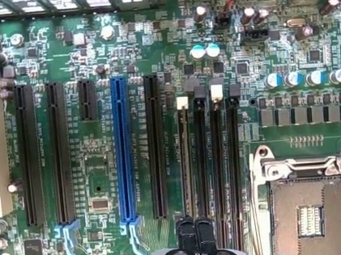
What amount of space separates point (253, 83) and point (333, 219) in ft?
0.337

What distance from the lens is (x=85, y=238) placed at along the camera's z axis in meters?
0.208

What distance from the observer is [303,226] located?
0.205 m

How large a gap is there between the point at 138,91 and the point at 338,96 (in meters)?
0.128

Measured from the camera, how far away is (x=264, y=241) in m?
0.204

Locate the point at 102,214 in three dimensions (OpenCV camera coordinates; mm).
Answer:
(-45, 57, 208)

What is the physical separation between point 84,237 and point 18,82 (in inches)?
4.36

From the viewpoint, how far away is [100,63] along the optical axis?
8.11 inches

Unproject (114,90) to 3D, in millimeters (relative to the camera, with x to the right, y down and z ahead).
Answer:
(-34, -23, 197)

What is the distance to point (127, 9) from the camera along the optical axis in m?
0.203

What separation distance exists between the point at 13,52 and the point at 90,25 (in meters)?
0.053

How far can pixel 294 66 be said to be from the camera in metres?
0.204

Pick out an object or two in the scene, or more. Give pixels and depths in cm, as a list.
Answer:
- motherboard (95, 185): 20.8 cm

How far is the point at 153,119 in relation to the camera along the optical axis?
196 millimetres

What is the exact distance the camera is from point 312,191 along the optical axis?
203 mm
